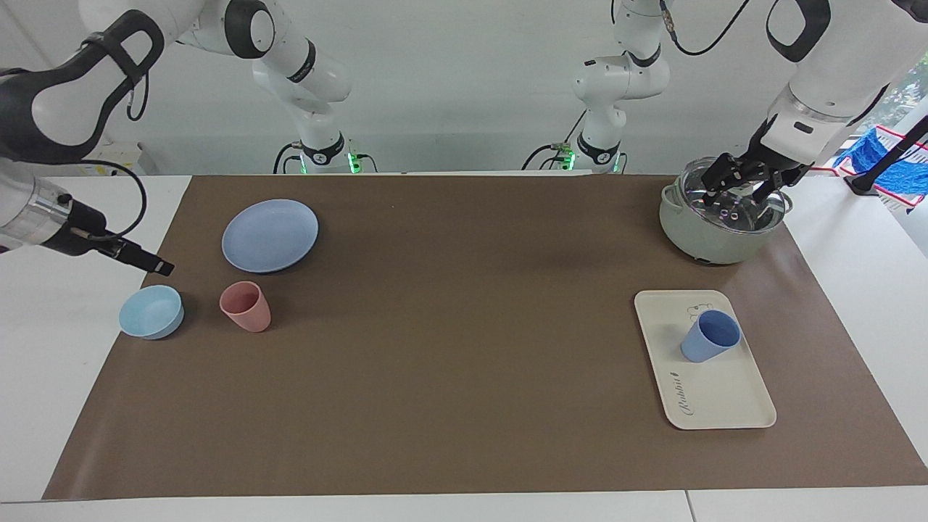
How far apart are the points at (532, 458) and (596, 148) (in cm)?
87.8
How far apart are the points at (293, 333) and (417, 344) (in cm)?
26.9
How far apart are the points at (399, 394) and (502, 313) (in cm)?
28.3
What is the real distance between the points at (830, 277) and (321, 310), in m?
1.207
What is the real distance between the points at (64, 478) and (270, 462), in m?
0.354
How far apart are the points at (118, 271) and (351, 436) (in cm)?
69.8
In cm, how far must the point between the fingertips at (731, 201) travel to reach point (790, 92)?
21.8
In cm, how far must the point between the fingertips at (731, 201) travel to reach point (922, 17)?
33.2
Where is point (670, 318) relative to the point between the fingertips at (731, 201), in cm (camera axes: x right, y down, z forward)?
1.0, 22.8, 24.2
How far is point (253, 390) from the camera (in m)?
0.881
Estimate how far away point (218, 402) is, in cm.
86.9
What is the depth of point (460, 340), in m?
0.955
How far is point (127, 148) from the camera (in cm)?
185.0
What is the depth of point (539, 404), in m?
0.879
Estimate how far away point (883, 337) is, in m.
0.988
